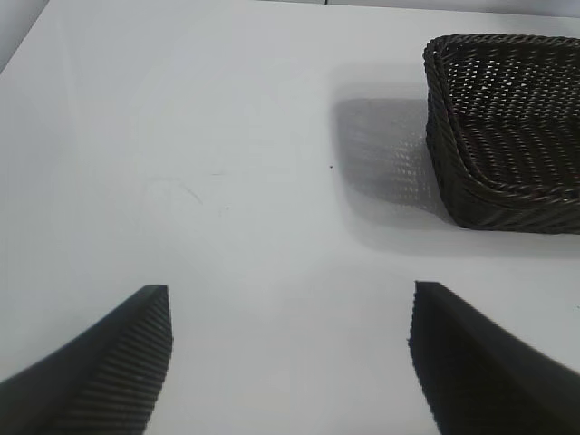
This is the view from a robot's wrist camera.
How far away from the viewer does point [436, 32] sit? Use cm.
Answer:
64.1 centimeters
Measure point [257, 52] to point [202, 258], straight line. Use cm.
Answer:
30.5 centimeters
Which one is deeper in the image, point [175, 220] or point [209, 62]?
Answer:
point [209, 62]
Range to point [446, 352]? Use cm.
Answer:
10.3 centimeters
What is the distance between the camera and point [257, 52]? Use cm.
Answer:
58.6 centimeters
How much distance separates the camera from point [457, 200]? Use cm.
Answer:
40.9 centimeters
